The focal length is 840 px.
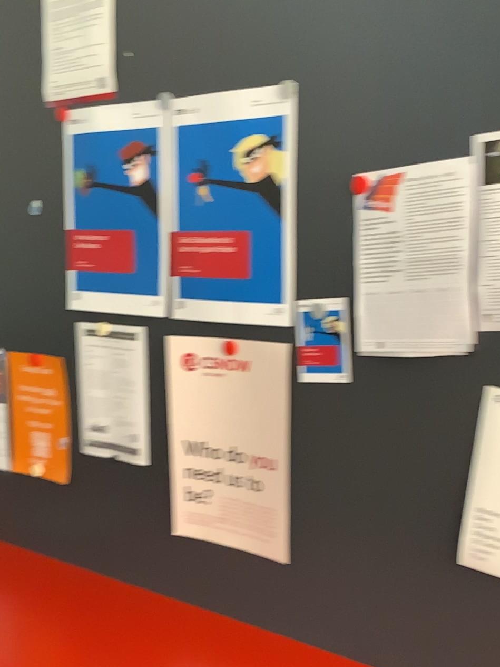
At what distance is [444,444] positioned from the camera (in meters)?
1.35

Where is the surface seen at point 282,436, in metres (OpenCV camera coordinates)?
(0.06, 0.19, 1.54)

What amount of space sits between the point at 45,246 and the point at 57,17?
48 centimetres

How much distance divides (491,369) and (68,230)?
97cm

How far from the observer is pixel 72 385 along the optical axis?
189 centimetres

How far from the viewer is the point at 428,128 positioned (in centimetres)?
133

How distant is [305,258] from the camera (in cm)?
149

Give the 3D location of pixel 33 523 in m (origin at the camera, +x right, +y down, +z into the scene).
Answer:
(-0.52, 0.46, 2.02)

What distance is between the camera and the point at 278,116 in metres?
1.50

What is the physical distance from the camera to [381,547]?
144 centimetres

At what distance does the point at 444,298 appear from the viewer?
4.32 ft

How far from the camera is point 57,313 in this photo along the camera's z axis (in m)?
1.90

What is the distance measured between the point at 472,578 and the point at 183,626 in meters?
0.61

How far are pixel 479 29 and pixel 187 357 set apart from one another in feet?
2.59

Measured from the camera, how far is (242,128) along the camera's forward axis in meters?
1.54

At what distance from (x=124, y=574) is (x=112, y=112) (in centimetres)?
97

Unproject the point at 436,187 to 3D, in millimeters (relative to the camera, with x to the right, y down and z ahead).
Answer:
(292, -227, 1326)

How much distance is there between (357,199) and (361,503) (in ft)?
1.72
